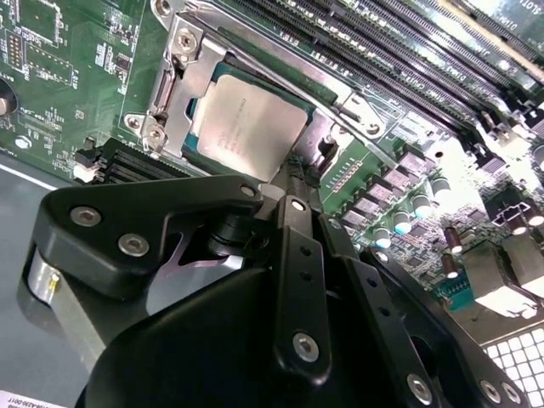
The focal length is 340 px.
[request] Distance of the seated cpu at column 247, row 127 from the lens?
[reply] ~14.2 centimetres
[request] Distance of the spot at pixel column 468, row 21 from the lens?
[reply] ~10.9 centimetres
[request] Distance of the spot at pixel column 144, row 275 from the lens?
[reply] ~6.8 centimetres
[request] Distance of the spot at pixel column 107, row 338 from the lens?
[reply] ~6.2 centimetres
[request] Distance of the spot at pixel column 394, row 13 from the lens?
[reply] ~11.1 centimetres
[request] Distance of the spot at pixel column 413, row 53 from the lens?
[reply] ~11.8 centimetres
